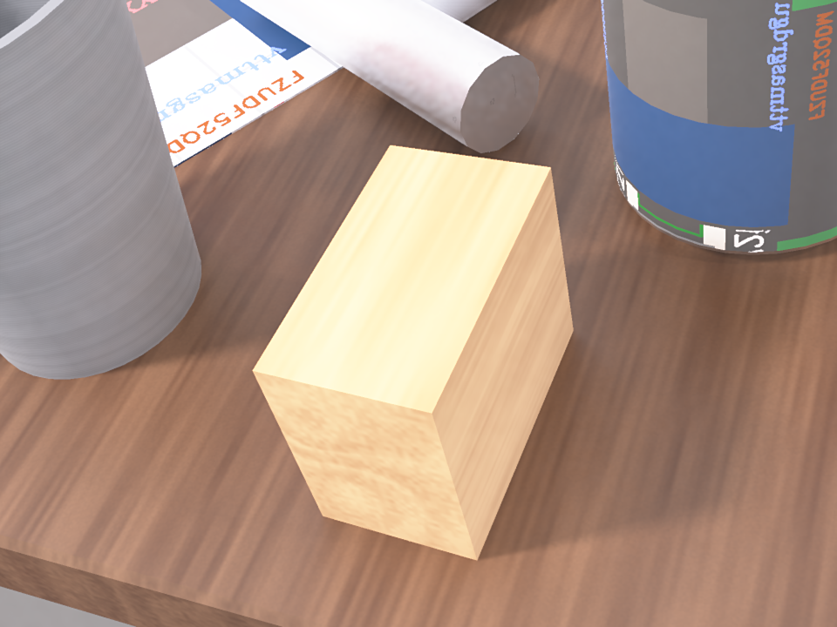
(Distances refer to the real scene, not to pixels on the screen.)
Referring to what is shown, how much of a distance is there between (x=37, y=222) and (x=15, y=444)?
0.061m

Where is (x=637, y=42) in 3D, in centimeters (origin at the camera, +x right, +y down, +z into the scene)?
(4.4, -5.5, 22.9)

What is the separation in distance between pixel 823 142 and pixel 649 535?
87 mm

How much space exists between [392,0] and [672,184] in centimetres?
10.2

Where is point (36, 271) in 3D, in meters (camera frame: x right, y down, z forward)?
(-0.081, -0.009, 0.241)

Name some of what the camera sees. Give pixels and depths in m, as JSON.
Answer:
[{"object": "block", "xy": [425, 347], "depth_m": 0.195}]

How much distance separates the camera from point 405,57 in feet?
0.968

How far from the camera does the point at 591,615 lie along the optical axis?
210 millimetres

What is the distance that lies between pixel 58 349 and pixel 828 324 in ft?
0.565

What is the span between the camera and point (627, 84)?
24.2cm

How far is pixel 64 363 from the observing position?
26.9 centimetres

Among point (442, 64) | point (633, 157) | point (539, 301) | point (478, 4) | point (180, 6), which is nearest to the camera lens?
point (539, 301)

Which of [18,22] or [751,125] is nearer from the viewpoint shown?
[751,125]

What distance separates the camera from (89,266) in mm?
247

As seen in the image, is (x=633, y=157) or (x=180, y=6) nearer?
(x=633, y=157)

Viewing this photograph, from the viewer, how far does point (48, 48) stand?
20.9 centimetres

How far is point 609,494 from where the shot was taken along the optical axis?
22.6 centimetres

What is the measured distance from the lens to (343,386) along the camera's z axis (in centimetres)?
19.3
